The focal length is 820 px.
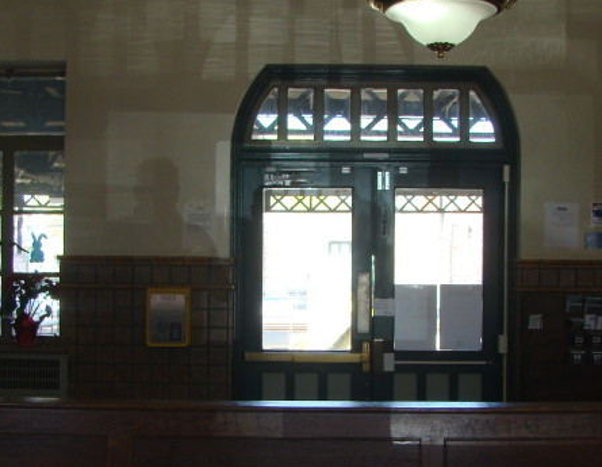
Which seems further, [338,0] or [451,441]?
[338,0]

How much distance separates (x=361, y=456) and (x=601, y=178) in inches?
137

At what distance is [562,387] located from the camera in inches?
196

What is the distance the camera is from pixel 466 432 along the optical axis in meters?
2.20

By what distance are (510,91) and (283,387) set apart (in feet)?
7.66

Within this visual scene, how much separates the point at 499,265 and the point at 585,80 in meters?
1.26

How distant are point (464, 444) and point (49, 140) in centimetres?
407

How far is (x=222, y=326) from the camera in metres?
5.07

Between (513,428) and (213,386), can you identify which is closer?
(513,428)

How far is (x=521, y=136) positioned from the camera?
16.8 ft

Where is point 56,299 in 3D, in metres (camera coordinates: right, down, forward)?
(-1.55, 0.42, 5.22)

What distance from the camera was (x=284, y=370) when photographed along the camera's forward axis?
203 inches

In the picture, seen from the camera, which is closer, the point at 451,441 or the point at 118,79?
the point at 451,441

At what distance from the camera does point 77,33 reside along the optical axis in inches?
208

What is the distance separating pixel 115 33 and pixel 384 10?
260 cm

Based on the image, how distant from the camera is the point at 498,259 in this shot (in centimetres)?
519

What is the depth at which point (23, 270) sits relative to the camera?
544 cm

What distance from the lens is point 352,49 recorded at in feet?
17.0

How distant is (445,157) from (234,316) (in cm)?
167

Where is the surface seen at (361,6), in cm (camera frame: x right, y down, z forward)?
(38, -141, 523)

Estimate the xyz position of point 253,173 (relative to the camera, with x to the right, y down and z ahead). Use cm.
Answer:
(-30, -37, 525)
